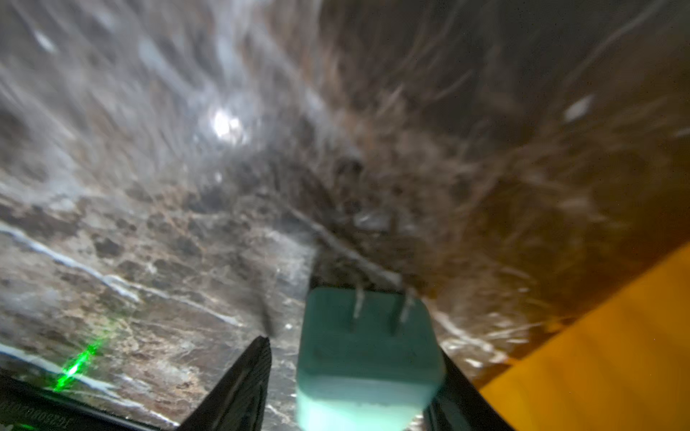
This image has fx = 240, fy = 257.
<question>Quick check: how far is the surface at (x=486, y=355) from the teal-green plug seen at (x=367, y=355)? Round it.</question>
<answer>about 7 cm</answer>
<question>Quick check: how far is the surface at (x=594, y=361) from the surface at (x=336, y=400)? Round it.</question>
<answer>about 9 cm</answer>
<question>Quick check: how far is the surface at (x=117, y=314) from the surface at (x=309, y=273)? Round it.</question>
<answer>about 8 cm</answer>
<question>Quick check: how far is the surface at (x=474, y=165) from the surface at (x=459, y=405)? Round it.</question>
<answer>about 6 cm</answer>
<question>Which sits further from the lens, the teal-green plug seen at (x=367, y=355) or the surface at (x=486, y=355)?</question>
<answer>the surface at (x=486, y=355)</answer>
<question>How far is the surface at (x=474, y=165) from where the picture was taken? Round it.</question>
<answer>about 6 cm</answer>
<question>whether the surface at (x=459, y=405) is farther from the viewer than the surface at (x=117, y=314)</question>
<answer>no</answer>
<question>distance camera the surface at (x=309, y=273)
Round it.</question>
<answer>about 8 cm</answer>
